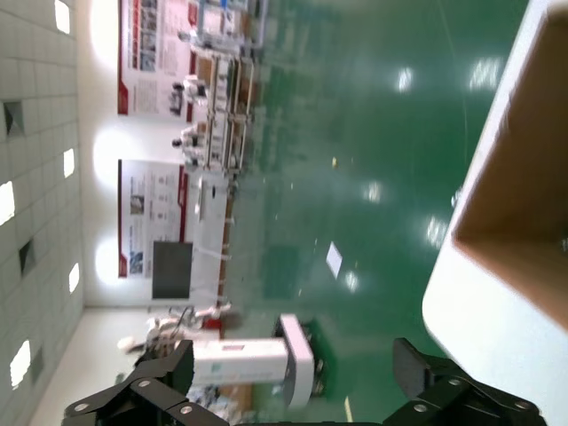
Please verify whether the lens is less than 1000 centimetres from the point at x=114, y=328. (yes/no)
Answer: Yes
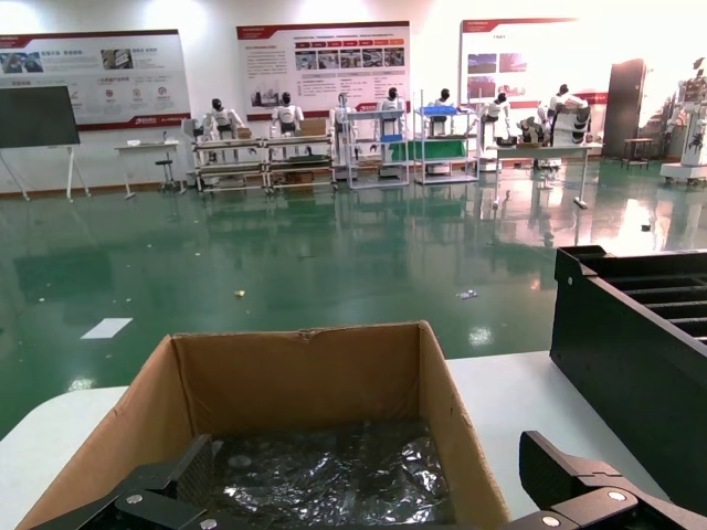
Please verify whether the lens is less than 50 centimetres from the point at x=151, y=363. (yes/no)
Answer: Yes
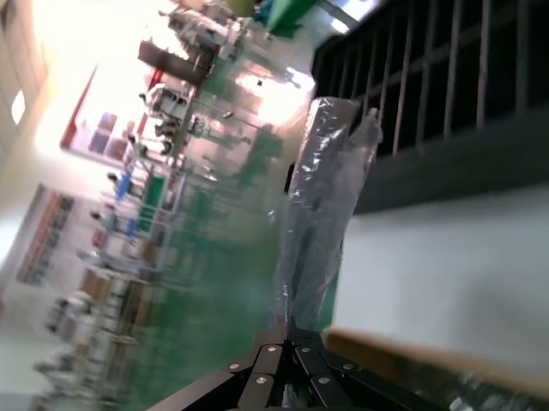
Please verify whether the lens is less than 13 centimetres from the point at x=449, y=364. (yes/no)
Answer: No
